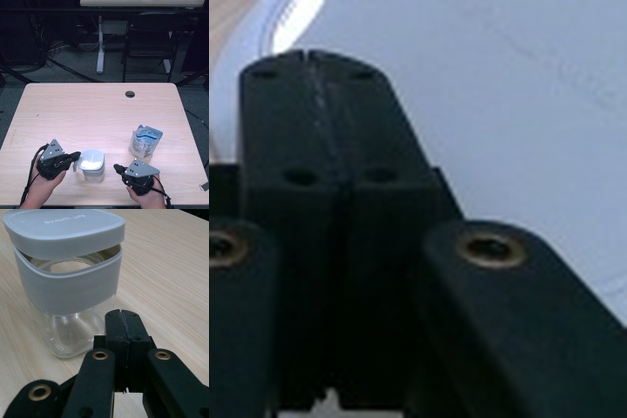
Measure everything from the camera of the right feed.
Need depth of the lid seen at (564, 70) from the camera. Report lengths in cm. Roughly 12 centimeters.
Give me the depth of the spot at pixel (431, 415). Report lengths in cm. The spot at pixel (431, 415) sits about 8 centimeters away.
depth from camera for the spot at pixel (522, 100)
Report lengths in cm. I'd estimate 11 centimeters.
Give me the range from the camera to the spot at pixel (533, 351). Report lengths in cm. I'd estimate 7 centimeters.
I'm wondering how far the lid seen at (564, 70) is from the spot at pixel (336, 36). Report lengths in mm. Roughly 32 millimeters.
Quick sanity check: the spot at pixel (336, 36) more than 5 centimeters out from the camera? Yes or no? yes
